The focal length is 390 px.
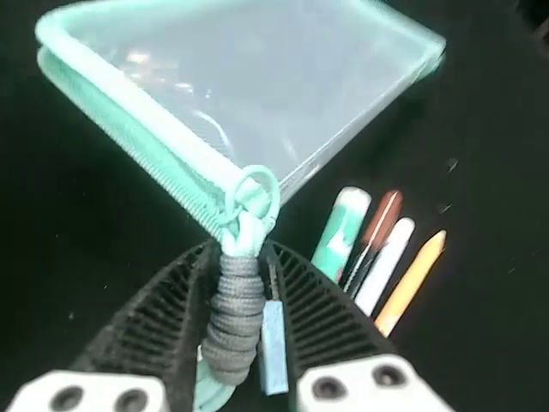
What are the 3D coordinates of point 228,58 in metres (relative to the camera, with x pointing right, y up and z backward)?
(-0.026, 0.091, -0.251)

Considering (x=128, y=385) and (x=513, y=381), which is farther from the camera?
(x=513, y=381)

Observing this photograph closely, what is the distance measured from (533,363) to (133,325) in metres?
0.28

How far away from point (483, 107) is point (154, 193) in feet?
0.85

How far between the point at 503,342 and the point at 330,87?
0.677 ft

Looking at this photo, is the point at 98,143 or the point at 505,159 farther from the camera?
the point at 505,159

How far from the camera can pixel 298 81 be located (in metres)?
0.26

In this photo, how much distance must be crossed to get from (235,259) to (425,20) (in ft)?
0.94

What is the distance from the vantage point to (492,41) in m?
0.33

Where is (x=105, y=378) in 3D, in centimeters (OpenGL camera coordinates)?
(-3.2, -3.5, -7.6)

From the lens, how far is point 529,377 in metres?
0.26

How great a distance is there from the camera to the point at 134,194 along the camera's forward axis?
224 millimetres

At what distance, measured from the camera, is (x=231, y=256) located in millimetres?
126

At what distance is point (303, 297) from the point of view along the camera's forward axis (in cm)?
10.5

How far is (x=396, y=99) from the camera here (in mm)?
288

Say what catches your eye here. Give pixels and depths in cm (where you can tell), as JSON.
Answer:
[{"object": "grey cord", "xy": [233, 317]}, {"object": "zip ring", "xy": [256, 184]}, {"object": "pens", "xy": [386, 264], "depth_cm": 24.6}, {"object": "pouch", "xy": [257, 77], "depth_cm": 25.3}]

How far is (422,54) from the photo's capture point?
0.30 meters
